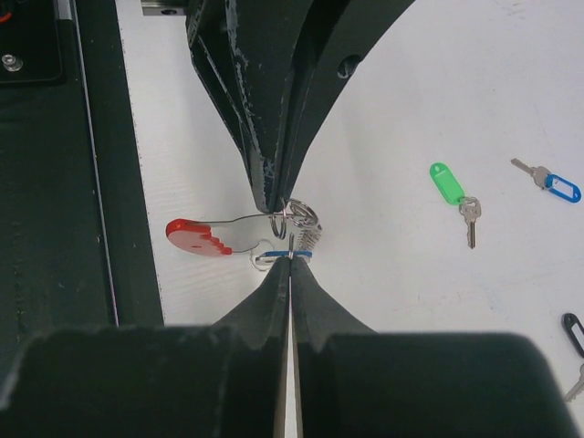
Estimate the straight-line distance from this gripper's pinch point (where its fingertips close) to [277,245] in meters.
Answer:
0.165

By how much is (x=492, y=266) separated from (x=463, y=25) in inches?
11.34

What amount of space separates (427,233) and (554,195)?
17.0 centimetres

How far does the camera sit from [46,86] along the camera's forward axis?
298 millimetres

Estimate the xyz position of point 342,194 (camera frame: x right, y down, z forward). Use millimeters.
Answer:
(47, -27, 338)

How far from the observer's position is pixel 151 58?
328mm

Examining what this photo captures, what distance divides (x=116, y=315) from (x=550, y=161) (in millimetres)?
472

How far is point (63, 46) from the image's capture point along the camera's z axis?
1.011 ft

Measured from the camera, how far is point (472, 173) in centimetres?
37.5

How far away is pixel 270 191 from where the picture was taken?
6.12 inches

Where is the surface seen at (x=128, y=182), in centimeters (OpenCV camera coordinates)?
(-14.0, -3.5, 30.0)

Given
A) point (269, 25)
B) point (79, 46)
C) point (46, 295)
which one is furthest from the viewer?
point (79, 46)

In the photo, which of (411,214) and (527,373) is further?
(411,214)

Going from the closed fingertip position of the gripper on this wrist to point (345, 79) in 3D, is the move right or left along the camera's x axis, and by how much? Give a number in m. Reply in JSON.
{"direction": "right", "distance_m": 0.019}

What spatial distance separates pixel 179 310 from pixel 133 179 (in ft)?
0.386

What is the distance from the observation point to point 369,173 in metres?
0.349

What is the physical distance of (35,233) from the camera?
0.271m

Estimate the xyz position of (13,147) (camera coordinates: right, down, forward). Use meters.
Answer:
(-0.224, -0.061, 0.281)

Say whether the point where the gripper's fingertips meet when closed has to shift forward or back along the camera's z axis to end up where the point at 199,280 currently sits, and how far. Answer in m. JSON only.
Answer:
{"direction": "forward", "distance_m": 0.144}

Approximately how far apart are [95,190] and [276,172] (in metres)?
0.212

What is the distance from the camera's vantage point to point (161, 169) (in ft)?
1.007

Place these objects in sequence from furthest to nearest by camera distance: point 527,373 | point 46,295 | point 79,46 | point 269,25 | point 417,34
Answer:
point 417,34 > point 79,46 > point 46,295 > point 269,25 > point 527,373

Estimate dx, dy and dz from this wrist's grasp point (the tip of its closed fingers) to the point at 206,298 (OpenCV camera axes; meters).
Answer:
(-0.069, 0.044, 0.142)

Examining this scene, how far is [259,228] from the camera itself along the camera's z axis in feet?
1.023

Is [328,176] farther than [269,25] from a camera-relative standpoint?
Yes

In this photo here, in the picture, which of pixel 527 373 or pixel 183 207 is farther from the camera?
pixel 183 207

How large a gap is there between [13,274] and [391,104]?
1.212ft
